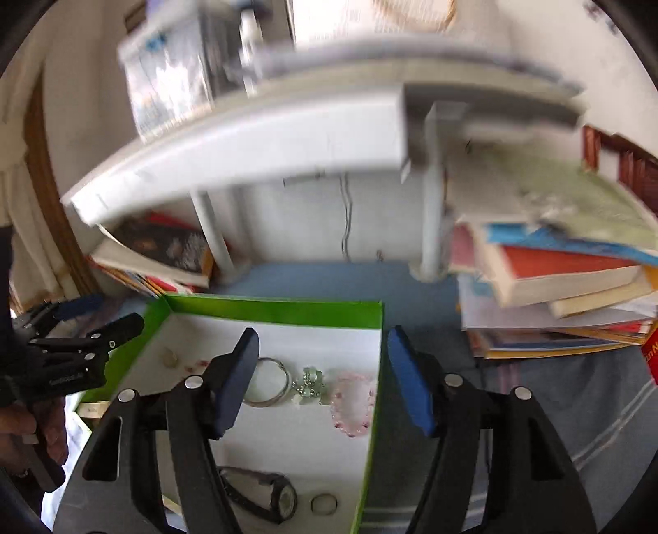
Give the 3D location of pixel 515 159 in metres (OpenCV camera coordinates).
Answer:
(0.205, -0.116, 0.198)

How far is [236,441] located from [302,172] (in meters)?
0.231

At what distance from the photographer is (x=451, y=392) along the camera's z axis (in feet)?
0.216

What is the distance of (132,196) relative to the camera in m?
0.115

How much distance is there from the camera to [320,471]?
156 mm

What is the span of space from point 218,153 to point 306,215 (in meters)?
0.333

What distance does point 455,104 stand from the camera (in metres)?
0.075

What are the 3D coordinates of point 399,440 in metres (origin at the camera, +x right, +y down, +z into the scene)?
(0.061, 0.144, 0.167)

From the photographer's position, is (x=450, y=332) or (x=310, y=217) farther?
(x=310, y=217)

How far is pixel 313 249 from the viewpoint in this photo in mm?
458

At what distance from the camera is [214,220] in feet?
1.273

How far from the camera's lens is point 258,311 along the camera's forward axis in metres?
0.254

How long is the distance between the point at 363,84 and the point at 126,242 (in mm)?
444

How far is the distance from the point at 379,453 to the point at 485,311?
0.145 metres

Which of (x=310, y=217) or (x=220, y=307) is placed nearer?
(x=220, y=307)

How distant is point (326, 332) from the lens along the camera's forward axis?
0.802ft

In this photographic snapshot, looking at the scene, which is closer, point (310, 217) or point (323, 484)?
point (323, 484)

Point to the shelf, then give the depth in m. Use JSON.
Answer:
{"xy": [255, 135], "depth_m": 0.086}
